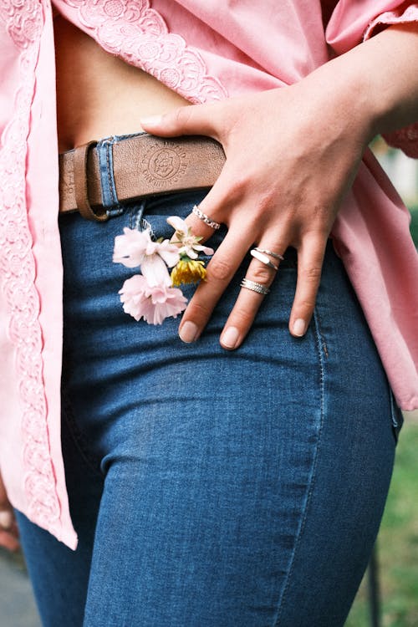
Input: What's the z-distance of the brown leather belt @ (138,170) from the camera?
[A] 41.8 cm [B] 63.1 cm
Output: B
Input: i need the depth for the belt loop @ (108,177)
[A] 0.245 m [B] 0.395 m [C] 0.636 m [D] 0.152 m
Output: C
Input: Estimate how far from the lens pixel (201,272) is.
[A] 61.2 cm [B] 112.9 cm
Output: A
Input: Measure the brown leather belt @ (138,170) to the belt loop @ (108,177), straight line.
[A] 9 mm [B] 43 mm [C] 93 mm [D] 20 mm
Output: D
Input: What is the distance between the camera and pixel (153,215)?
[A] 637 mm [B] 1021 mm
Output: A
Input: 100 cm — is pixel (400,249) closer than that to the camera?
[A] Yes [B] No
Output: A
